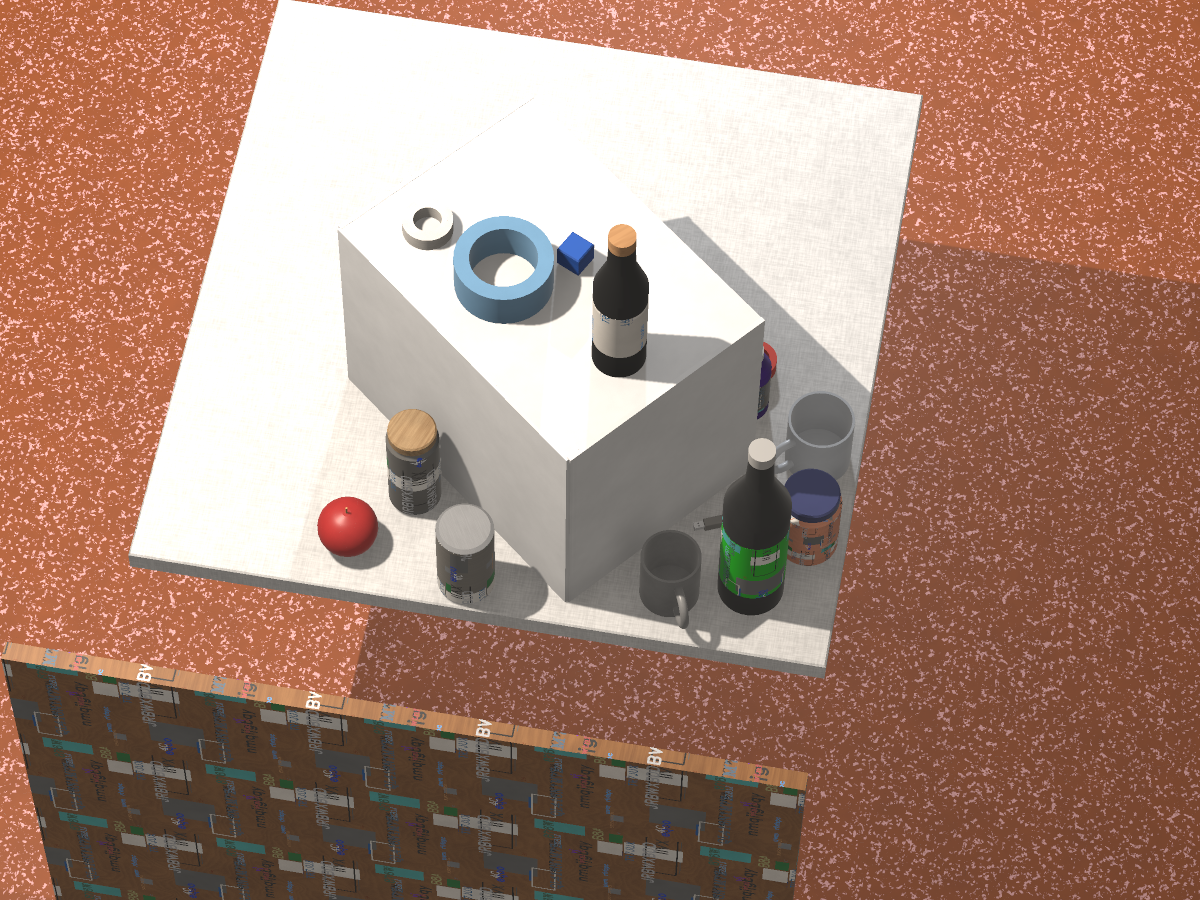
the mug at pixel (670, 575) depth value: 4.9 metres
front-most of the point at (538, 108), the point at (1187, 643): The point at (538, 108)
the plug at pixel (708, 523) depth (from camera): 4.9 metres
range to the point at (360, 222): 4.7 metres
